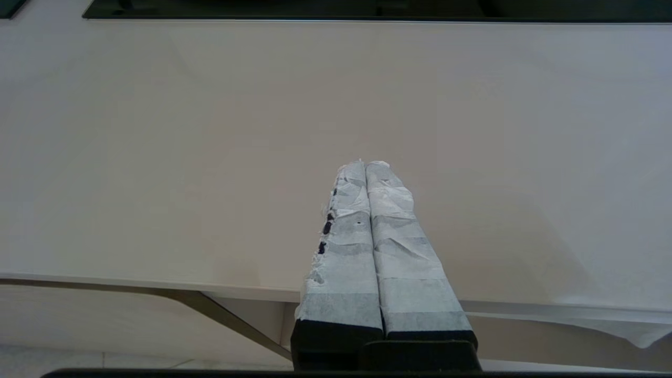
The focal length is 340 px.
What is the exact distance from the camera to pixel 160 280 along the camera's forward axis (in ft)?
0.725

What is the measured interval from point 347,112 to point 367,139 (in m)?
0.034

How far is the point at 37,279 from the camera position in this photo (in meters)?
0.223

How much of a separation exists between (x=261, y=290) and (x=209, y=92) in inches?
7.55

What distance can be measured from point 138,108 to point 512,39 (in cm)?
36.2

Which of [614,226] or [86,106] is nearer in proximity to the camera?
[614,226]

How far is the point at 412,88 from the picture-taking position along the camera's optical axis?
304mm

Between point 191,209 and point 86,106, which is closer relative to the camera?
point 191,209

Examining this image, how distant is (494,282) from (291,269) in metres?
0.130

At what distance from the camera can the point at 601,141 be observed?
0.268 m

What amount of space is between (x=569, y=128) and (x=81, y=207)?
1.267 ft

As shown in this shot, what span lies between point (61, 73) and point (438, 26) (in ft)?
1.236

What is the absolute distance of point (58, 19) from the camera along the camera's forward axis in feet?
1.221

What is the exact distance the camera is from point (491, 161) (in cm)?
26.2

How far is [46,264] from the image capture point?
8.97 inches

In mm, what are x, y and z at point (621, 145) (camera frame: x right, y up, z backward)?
(224, 37, -265)

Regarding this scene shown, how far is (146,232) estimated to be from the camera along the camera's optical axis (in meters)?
0.239

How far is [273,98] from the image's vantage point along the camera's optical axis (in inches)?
11.93

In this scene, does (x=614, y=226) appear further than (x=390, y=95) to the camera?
No

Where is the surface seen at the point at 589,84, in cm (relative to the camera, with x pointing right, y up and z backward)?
(22.5, 9.7, -30.0)

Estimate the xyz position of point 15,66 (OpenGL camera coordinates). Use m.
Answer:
(-0.318, 0.125, -0.334)
